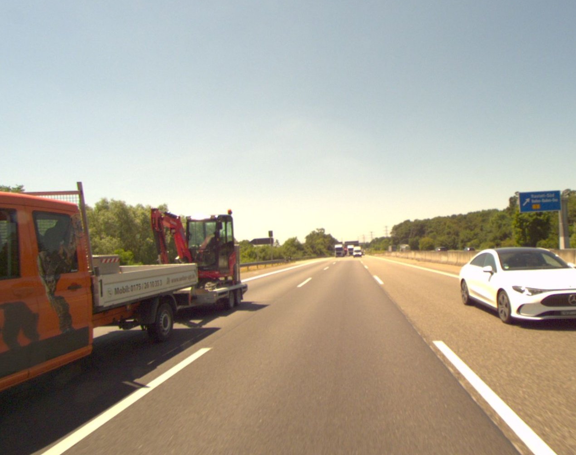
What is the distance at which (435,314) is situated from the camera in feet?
31.6

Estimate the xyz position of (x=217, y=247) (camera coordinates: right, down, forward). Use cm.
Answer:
(-181, 58, 1208)

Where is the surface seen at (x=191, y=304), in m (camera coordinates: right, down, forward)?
(-1.92, 1.65, 9.07)

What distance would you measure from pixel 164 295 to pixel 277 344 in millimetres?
2179

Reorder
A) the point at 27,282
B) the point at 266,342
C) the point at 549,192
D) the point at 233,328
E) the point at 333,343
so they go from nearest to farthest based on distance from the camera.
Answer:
1. the point at 27,282
2. the point at 333,343
3. the point at 266,342
4. the point at 233,328
5. the point at 549,192

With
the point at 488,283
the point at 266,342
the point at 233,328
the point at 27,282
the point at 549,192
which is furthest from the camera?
the point at 549,192

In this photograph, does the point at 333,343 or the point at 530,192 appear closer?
the point at 333,343

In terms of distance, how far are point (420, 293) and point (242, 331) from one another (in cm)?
790

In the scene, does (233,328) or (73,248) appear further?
(233,328)

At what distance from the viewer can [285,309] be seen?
11.9 m

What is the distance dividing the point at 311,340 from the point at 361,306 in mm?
4480

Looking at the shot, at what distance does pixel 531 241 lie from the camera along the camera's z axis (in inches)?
2627

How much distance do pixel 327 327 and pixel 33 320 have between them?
5.47 m

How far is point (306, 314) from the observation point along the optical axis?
34.9 feet

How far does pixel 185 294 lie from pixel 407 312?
5.34m

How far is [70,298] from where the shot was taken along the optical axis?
5.39 metres

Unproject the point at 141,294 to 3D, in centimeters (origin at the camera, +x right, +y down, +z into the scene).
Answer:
(-223, 108, 698)

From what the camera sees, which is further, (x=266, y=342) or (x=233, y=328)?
(x=233, y=328)

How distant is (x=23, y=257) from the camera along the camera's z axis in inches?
191

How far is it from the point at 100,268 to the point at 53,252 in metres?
0.76

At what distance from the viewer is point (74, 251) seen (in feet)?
18.5

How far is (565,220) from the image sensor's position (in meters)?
51.2

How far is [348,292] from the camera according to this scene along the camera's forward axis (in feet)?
52.3
